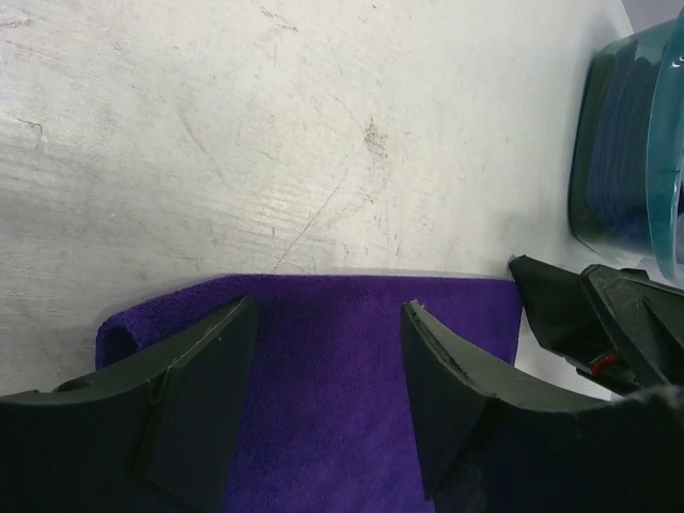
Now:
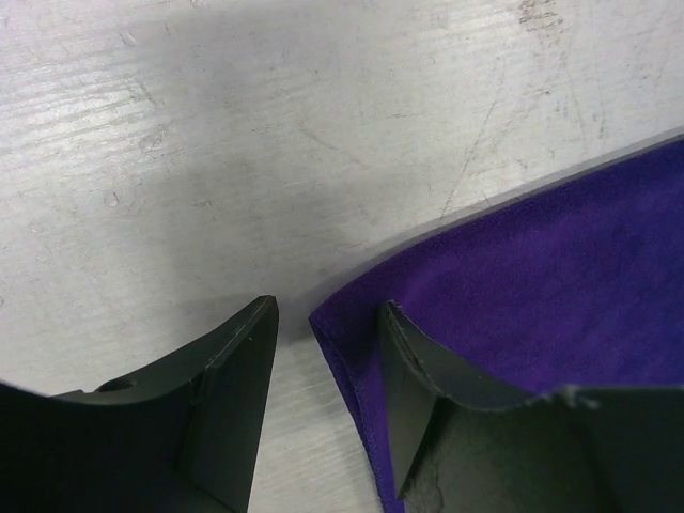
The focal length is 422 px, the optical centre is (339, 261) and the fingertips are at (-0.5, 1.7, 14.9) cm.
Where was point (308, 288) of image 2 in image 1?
[116, 290]
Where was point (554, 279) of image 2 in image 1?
[352, 364]
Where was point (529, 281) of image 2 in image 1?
[333, 359]
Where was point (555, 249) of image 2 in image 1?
[357, 331]
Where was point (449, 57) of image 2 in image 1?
[316, 133]
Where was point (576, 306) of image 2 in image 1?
[364, 400]
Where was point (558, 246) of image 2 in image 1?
[360, 329]
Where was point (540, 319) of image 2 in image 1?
[335, 404]
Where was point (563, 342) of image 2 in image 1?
[349, 438]
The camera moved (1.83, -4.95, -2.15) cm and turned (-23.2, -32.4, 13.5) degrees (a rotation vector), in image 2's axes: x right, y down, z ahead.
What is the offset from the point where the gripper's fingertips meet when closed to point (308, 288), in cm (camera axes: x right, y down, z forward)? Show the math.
Same point in image 1: (116, 290)
Lens distortion: small
With the camera's turn undone = (116, 290) rotated by (23.2, 32.4, -13.5) degrees = (362, 138)
Disparity in y = 138 - 288 = -150 px
Pixels from centre = 138 - 261 = -123 px
Depth = (focal length * move down - pixels from centre * move ahead) / disparity = (422 * (-4.95) - (-123) * (-2.15)) / (-150) = (-2088.9 - 264.45) / (-150) = -2353.35 / (-150) = 15.7 cm
Right of the camera = (x - centre x) * depth / focal length = (308 - 339) * 15.7 / 422 = -1.2 cm
Down from the camera = (y - centre y) * depth / focal length = (288 - 261) * 15.7 / 422 = 1.0 cm
Offset = (right, down, depth) - fingertips = (-1.2, 1.0, 15.7) - (-0.5, 1.7, 14.9) = (-0.7, -0.7, 0.8) cm
Would the fingertips close on that exact spot? maybe
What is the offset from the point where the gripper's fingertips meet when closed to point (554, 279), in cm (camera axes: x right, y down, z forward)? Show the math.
Same point in image 1: (352, 364)
Lens distortion: small
With the camera's turn undone = (352, 364) rotated by (23.2, 32.4, -13.5) degrees = (633, 150)
Disparity in y = 150 - 279 = -129 px
Pixels from centre = 150 - 261 = -111 px
Depth = (focal length * move down - pixels from centre * move ahead) / disparity = (422 * (-4.95) - (-111) * (-2.15)) / (-129) = (-2088.9 - 238.65) / (-129) = -2327.55 / (-129) = 18.0 cm
Right of the camera = (x - centre x) * depth / focal length = (554 - 339) * 18.0 / 422 = 9.2 cm
Down from the camera = (y - centre y) * depth / focal length = (279 - 261) * 18.0 / 422 = 0.8 cm
Offset = (right, down, depth) - fingertips = (9.2, 0.8, 18.0) - (-0.5, 1.7, 14.9) = (9.7, -0.9, 3.1) cm
Would the fingertips close on that exact spot? no
